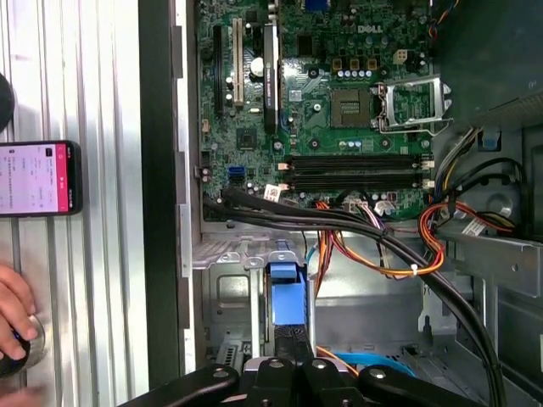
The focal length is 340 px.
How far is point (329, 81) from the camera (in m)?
0.35
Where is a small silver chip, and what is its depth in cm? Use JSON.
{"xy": [294, 95], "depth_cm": 35.2}
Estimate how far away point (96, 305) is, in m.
0.37
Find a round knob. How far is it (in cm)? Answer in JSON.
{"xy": [35, 358], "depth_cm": 35.7}
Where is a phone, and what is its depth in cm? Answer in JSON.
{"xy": [40, 171], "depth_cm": 35.3}
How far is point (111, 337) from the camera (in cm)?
37.1
